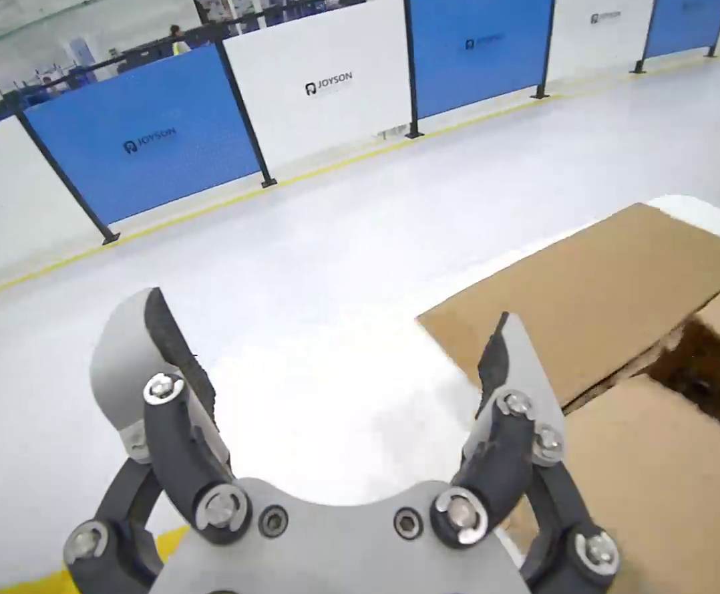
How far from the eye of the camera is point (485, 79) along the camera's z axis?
9.540 ft

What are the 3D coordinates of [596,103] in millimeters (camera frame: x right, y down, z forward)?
(2218, -1804, 2995)

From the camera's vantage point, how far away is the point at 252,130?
2422 millimetres

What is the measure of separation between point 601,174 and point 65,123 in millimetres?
3598

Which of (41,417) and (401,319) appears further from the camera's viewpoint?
(41,417)

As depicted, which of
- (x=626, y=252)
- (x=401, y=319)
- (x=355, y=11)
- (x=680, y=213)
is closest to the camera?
(x=626, y=252)

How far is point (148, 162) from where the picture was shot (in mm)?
2264

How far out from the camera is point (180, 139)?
7.439ft

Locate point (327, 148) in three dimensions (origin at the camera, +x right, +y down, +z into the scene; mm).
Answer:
(-277, -1273, 2724)

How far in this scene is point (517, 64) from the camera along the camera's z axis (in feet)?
9.65

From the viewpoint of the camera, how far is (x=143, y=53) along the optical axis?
1964 mm

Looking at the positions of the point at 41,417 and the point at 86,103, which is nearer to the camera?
the point at 41,417

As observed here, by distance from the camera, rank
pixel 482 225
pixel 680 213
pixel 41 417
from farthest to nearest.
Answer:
1. pixel 482 225
2. pixel 41 417
3. pixel 680 213

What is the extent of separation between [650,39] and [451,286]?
193.67 inches

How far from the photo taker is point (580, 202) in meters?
1.91

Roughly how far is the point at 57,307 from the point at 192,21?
25.157ft

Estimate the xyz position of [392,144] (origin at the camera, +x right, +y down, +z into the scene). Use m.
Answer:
(0.299, -1.403, 2.963)

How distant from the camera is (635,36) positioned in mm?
3213

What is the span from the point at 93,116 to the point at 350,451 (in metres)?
2.83

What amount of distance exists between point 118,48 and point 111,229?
6337mm

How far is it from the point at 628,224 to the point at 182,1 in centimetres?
923.1

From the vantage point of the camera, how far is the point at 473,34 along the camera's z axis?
2648mm

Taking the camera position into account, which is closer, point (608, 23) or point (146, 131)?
point (146, 131)
